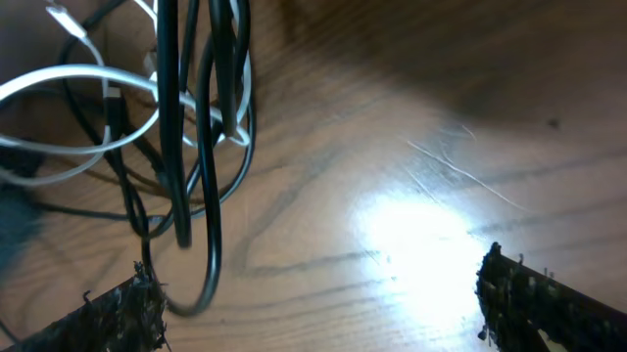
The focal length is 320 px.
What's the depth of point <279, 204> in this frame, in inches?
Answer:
7.5 inches
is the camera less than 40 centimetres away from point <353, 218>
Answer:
yes
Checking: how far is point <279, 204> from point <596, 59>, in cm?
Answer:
16.0 centimetres
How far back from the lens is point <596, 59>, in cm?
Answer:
12.4 centimetres
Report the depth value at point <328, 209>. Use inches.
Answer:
7.1 inches
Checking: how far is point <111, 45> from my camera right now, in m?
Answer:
0.197 metres
